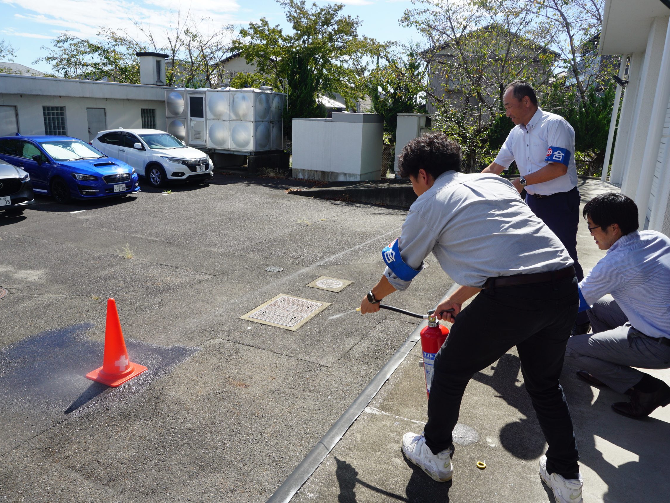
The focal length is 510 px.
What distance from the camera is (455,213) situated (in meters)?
2.39

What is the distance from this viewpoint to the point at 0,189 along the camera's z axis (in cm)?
995

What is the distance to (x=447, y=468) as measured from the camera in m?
2.72

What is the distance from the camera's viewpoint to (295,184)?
55.6 ft

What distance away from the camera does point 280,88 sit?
69.2ft

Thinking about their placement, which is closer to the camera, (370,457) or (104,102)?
(370,457)

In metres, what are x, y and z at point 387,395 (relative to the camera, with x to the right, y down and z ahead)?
(0.38, 1.03, 3.66)

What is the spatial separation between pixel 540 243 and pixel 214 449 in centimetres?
234

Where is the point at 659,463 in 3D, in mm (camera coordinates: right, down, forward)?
(1804, 1179, 2819)

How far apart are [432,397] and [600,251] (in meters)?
5.82

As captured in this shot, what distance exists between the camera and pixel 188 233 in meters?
9.39

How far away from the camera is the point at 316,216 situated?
11.4 metres

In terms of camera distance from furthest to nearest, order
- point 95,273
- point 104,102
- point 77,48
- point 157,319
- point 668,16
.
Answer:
1. point 77,48
2. point 104,102
3. point 668,16
4. point 95,273
5. point 157,319

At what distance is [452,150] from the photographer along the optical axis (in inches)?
102

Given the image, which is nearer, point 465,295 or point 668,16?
point 465,295

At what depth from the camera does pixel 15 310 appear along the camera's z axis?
18.5 feet

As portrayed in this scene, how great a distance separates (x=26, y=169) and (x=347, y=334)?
1101 centimetres

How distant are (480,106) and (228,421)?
15.0 metres

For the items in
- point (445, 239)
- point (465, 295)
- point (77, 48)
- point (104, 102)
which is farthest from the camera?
point (77, 48)

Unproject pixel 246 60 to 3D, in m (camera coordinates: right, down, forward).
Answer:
(-3.70, -8.00, 21.48)

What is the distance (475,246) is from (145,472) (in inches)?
92.0

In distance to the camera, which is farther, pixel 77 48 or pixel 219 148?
pixel 77 48

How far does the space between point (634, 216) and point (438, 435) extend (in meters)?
1.80
